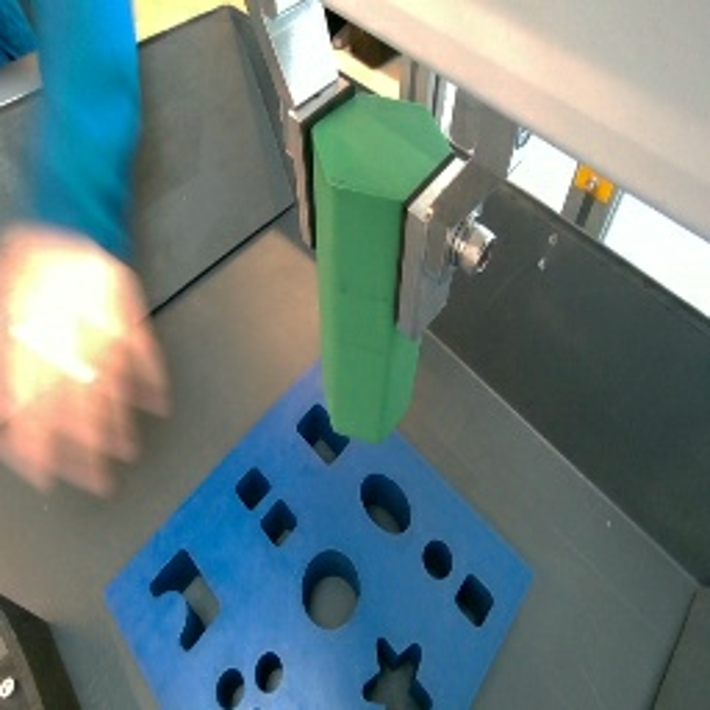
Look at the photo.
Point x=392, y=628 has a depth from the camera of 30 cm.
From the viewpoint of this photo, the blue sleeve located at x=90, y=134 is 42 cm away.
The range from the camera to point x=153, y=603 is 31 cm.
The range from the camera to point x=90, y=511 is 39 cm.
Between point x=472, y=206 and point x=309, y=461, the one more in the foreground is point x=472, y=206.
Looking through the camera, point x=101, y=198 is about 43 cm away.
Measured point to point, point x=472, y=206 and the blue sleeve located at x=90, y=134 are 44 cm apart.
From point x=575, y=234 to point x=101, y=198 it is 44 cm.
